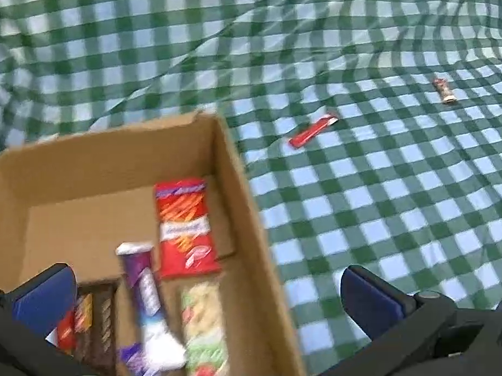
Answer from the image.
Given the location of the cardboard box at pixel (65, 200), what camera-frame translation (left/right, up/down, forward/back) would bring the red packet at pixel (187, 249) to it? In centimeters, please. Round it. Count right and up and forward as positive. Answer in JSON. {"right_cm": -17, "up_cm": 5, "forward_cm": 7}
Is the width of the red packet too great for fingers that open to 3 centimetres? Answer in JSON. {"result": true}
